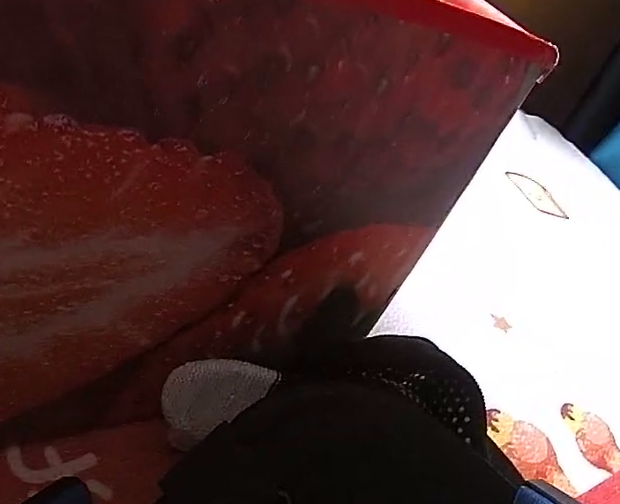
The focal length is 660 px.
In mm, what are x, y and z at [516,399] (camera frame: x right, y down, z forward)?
(90, 63, 273)

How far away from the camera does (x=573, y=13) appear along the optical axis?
61.7cm

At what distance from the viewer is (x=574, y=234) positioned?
45.6 cm

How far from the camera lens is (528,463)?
241 mm

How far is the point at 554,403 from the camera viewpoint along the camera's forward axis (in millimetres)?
284

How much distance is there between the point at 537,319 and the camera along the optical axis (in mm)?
336

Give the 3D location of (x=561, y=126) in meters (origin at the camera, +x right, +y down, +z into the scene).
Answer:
(0.299, -0.156, 0.743)

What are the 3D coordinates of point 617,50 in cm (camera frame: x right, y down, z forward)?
(35.5, -24.3, 68.6)

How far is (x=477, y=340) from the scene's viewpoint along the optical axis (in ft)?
0.97

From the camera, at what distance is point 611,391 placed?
1.030ft

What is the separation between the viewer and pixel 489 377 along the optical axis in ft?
0.90

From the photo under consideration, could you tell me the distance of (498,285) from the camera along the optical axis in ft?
1.13
